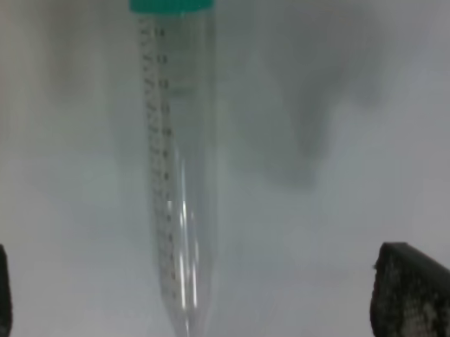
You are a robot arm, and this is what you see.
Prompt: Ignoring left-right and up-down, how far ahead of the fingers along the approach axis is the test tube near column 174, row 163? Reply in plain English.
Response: Along the tool axis, the test tube near column 174, row 163 sits beyond the tool tip by 0.054 metres.

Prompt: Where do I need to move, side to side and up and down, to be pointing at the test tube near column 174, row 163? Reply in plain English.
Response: The gripper is lined up with the test tube near column 174, row 163 once it moves 0.001 metres left and 0.004 metres up.

